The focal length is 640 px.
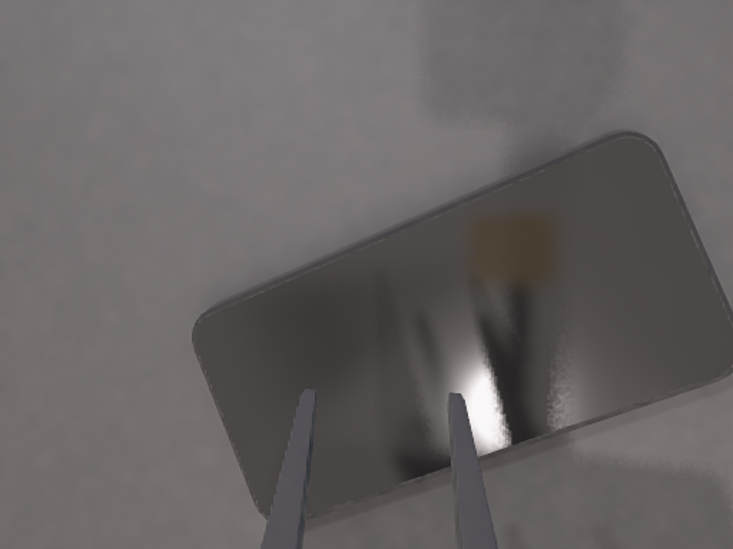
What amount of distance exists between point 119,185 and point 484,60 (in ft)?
0.404

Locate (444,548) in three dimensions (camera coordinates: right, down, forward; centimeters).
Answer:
(2.4, 8.3, 19.3)

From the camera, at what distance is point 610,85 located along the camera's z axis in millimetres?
178

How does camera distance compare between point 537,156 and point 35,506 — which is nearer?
point 537,156

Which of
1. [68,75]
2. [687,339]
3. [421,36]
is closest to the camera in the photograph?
[687,339]

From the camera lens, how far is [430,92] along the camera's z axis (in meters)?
0.189

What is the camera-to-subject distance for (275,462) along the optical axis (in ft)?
0.639

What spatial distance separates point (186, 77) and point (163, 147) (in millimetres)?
24

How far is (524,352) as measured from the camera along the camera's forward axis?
178 mm

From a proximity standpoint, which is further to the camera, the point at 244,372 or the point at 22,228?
the point at 22,228

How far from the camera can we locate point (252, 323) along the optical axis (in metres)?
0.195

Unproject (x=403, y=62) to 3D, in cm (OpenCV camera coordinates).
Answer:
(1.1, -6.3, 19.0)

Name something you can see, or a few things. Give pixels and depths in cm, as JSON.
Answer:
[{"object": "phone", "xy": [477, 315], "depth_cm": 18.0}]

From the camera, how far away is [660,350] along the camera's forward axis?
0.558ft

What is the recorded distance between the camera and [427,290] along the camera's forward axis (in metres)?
0.183

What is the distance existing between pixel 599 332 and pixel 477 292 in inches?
1.35

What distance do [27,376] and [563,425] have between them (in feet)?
0.584

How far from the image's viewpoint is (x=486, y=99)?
7.30 inches
